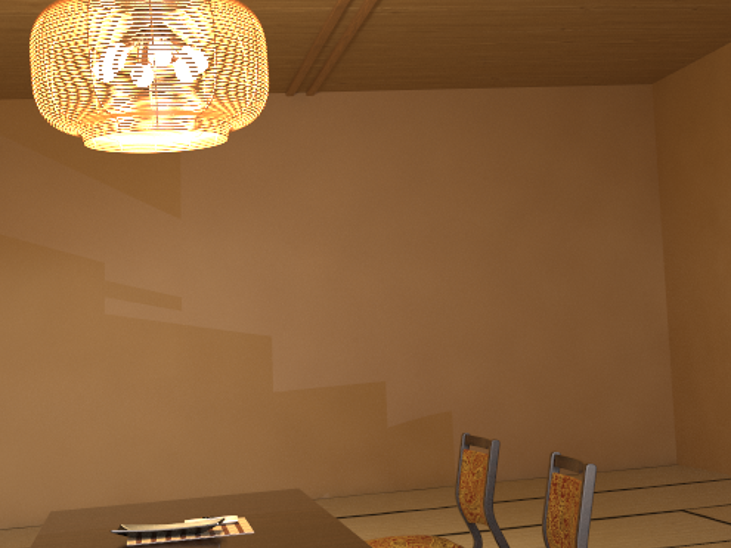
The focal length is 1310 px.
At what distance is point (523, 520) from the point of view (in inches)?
254

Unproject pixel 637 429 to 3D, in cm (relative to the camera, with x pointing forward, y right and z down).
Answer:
(841, 177, 101)

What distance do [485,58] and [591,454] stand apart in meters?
2.65

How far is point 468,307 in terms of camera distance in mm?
8268

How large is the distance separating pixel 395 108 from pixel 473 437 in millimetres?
3505

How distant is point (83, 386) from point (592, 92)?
3.70 meters

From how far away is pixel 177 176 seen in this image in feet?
26.3

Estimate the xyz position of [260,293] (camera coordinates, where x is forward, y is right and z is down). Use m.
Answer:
(8.05, -0.64, 0.12)

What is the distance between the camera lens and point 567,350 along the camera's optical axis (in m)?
8.36

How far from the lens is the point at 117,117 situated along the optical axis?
4.34m

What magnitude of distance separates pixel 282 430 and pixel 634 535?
9.43 ft

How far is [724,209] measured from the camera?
299 inches

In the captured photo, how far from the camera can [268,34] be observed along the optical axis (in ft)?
21.8

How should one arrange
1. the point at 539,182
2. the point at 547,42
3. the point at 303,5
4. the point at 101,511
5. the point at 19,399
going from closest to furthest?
the point at 101,511 → the point at 303,5 → the point at 547,42 → the point at 19,399 → the point at 539,182

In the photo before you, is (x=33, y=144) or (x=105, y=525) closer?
(x=105, y=525)

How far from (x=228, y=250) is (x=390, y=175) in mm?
1116

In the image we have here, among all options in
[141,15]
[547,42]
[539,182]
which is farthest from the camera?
[539,182]

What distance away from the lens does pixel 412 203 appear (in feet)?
27.1

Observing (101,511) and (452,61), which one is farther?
(452,61)

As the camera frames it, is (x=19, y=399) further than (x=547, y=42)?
Yes

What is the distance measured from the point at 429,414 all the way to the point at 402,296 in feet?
2.49

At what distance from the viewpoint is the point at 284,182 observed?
26.6 feet

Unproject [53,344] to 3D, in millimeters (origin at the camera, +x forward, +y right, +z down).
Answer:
(7833, -1830, 422)
